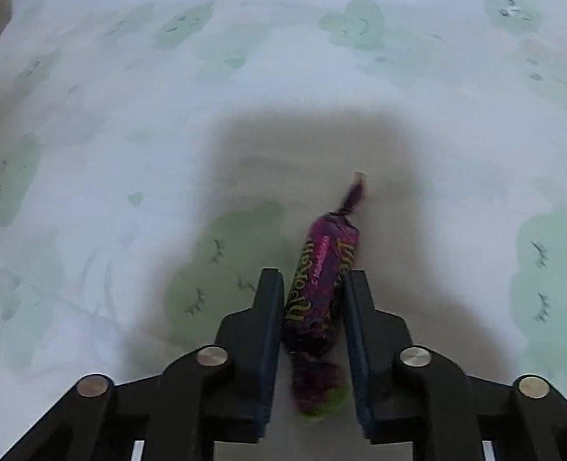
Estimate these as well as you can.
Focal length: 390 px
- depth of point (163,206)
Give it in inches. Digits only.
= 6.4
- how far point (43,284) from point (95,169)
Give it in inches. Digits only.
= 2.5
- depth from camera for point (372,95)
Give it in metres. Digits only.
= 0.184
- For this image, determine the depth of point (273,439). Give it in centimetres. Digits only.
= 10.8
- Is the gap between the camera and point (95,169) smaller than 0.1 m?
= no
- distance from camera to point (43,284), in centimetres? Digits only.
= 14.8
